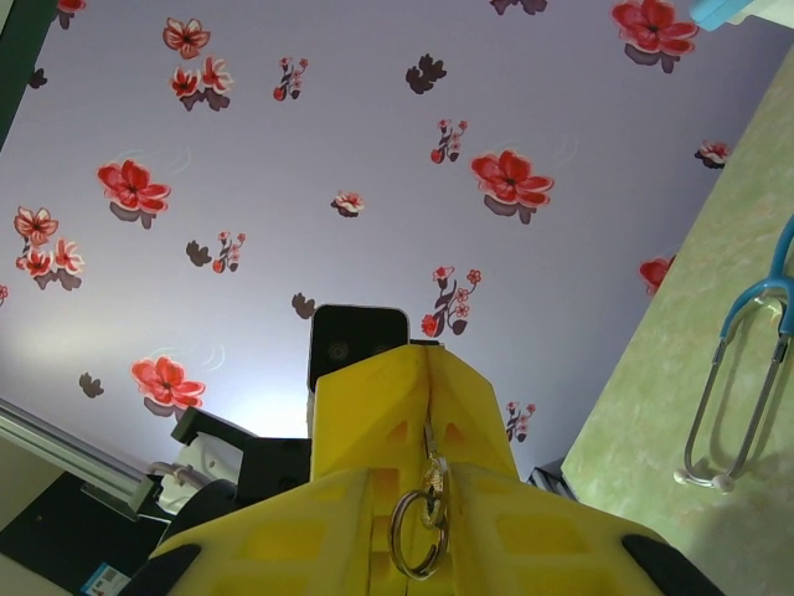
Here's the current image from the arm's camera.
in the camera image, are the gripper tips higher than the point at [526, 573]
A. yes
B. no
A.
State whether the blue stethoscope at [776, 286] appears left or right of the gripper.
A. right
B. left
A.
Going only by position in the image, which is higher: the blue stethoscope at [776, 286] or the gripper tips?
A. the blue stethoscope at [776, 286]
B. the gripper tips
A.
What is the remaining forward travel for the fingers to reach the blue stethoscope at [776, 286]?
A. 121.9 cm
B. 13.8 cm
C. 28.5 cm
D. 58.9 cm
C.
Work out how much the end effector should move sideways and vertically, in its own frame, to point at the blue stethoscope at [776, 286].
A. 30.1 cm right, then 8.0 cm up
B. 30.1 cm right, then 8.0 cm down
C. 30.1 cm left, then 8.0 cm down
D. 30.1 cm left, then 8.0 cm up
B.
